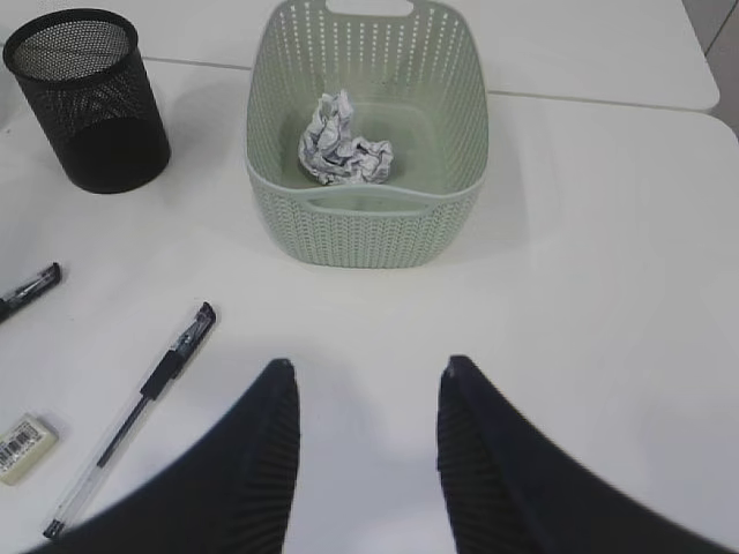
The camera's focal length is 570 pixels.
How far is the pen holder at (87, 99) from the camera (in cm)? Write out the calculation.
Actual size ≈ 8.1 cm
Edges: (41, 128), (145, 70)
Apparent size = sqrt((145 - 41)^2 + (128 - 70)^2) = 119 px
Depth = focal length * actual size / apparent size = 570 * 8.1 / 119 = 38.8 cm
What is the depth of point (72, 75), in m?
0.423
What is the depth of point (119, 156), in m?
0.408
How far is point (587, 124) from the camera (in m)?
0.499
